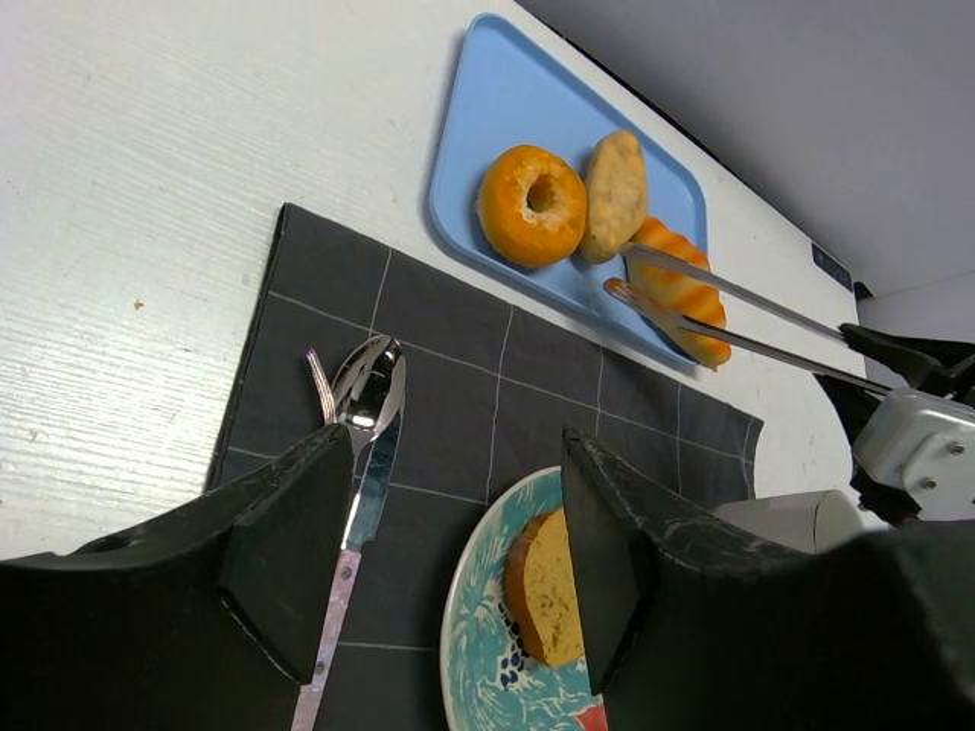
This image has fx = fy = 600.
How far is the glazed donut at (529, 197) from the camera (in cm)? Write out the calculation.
Physical span ~ 9.0 cm
Edge pixels: (531, 145), (531, 265)
Span in the image = 265 - 145 = 120 px
Depth = focal length * physical span / span in the image = 600 * 9.0 / 120 = 45.0 cm
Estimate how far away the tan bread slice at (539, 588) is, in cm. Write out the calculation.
Physical span ~ 8.1 cm
Edge pixels: (530, 522), (551, 665)
Span in the image = sqrt((551 - 530)**2 + (665 - 522)**2) = 145 px
Depth = focal length * physical span / span in the image = 600 * 8.1 / 145 = 33.5 cm
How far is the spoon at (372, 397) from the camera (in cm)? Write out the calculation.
Physical span ~ 4.1 cm
Edge pixels: (339, 369), (393, 416)
Span in the image = sqrt((393 - 339)**2 + (416 - 369)**2) = 72 px
Depth = focal length * physical span / span in the image = 600 * 4.1 / 72 = 34.2 cm
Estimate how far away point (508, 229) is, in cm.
41.0
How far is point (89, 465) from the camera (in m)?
0.26
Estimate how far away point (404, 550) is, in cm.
33.9
